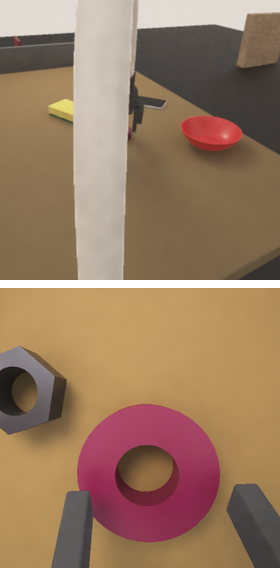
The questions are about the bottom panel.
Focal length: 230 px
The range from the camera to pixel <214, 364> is 13 centimetres.
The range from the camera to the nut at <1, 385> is 12 centimetres.
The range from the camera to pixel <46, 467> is 13 centimetres.
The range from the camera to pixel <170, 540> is 14 centimetres.
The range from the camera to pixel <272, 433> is 14 centimetres.
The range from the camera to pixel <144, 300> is 12 centimetres.
